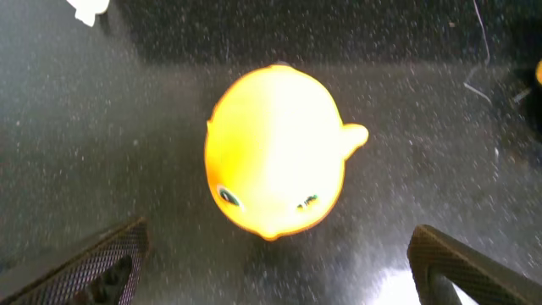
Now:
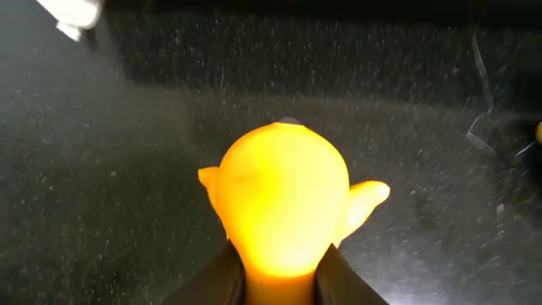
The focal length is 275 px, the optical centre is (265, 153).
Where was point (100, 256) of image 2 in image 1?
[129, 213]
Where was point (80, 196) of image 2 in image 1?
[107, 164]
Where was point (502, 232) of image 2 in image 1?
[496, 174]
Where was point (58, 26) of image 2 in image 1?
[76, 15]
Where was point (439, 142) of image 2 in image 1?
[435, 94]
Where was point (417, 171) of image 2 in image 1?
[414, 123]
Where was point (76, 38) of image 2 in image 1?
[92, 24]
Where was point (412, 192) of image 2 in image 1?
[409, 142]
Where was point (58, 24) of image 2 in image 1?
[76, 13]
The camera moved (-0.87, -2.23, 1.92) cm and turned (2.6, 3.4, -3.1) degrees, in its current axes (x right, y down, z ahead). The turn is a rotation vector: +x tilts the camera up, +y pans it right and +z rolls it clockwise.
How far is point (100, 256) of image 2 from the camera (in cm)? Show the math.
In image 1: (129, 213)
Lens distortion: small
Without the rotation = (129, 213) rotated by (-2.6, -3.4, 3.1) degrees = (103, 220)
Shift in y = 220 - 256 = -36 px
Pixels from centre = 220 - 153 = 67 px
Depth = (focal length * move down - pixels from centre * move ahead) / shift = (275 * (-2.23) - 67 * 1.92) / (-36) = (-613.25 - 128.64) / (-36) = -741.89 / (-36) = 20.6 cm
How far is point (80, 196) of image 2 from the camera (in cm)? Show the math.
In image 1: (107, 164)
Lens distortion: small
Without the rotation = (107, 164) rotated by (-2.6, -3.4, 3.1) degrees = (83, 168)
Shift in y = 168 - 196 = -28 px
Pixels from centre = 168 - 153 = 15 px
Depth = (focal length * move down - pixels from centre * move ahead) / shift = (275 * (-2.23) - 15 * 1.92) / (-28) = (-613.25 - 28.8) / (-28) = -642.05 / (-28) = 22.9 cm
